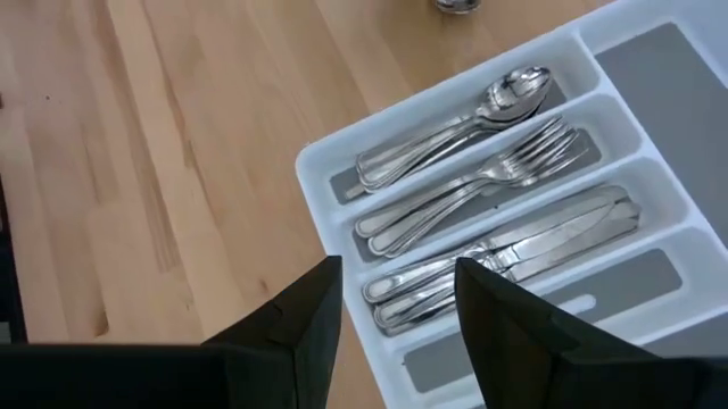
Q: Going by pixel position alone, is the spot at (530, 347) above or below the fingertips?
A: below
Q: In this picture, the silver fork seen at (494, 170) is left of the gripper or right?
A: right
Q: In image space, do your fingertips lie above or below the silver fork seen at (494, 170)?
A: below
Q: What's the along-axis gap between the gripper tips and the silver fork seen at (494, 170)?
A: 21.3 cm
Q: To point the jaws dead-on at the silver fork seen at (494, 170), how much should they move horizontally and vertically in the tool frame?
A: 10.1 cm to the right; 2.8 cm down
